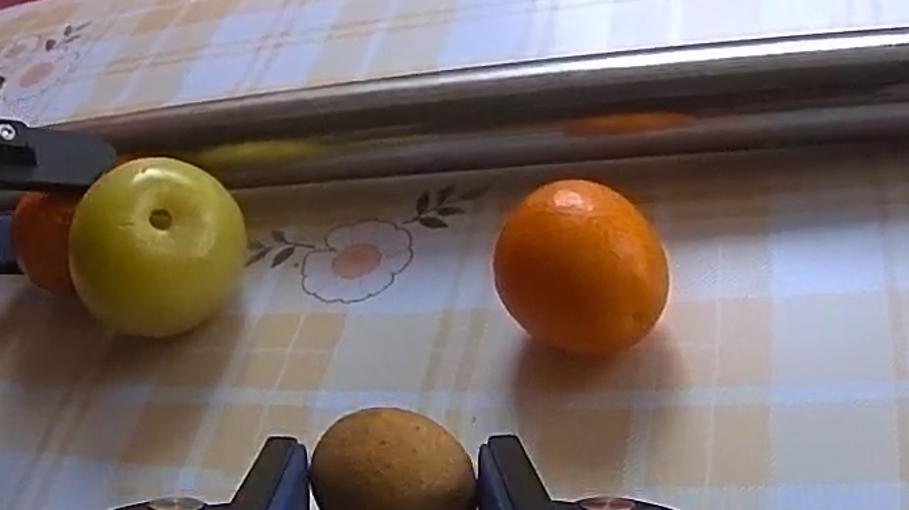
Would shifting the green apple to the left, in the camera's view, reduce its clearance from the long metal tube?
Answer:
No
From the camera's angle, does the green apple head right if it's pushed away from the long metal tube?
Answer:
No
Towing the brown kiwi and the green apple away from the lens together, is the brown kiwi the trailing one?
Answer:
Yes
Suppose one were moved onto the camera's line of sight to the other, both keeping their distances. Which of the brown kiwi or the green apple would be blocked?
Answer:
The green apple
